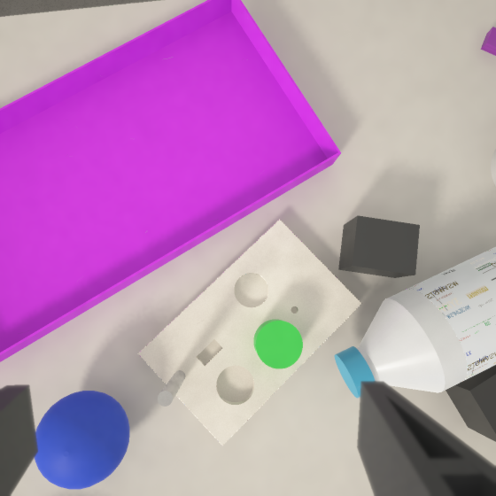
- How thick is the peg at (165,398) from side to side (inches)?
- around 0.3 in
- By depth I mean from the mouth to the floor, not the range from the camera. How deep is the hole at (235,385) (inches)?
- around 0.3 in
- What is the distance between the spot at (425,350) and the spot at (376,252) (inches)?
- around 2.7 in
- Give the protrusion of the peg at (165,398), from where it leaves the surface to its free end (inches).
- around 2.6 in
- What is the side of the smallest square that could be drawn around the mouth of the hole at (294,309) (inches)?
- around 0.2 in
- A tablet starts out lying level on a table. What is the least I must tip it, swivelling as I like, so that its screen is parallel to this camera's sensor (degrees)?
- around 8°
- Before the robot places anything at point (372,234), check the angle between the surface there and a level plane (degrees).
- around 0°
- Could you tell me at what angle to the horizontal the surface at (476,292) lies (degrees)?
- around 33°
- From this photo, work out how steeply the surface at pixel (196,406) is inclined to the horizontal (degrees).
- around 0°
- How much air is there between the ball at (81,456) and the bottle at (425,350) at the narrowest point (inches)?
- around 5.6 in
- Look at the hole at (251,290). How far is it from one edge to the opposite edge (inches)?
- around 1.0 in
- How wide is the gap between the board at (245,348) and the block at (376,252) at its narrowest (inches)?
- around 0.3 in
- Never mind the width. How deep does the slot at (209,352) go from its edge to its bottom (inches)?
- around 0.2 in
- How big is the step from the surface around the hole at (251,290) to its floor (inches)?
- around 0.2 in
